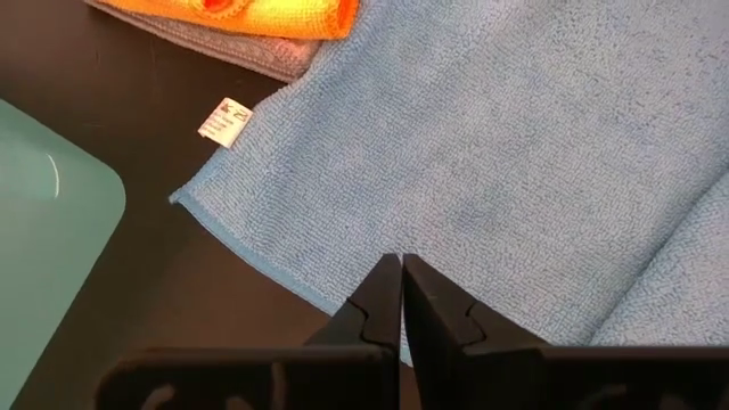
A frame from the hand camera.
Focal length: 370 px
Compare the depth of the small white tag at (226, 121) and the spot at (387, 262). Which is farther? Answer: The small white tag at (226, 121).
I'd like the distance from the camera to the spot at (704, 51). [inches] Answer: 6.3 inches.
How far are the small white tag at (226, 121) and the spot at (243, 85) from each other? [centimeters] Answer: 1.9 centimeters.
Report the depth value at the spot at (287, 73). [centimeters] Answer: 16.8 centimeters.
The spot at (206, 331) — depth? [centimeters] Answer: 17.7 centimeters.
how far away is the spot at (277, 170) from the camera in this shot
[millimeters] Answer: 172 millimeters.
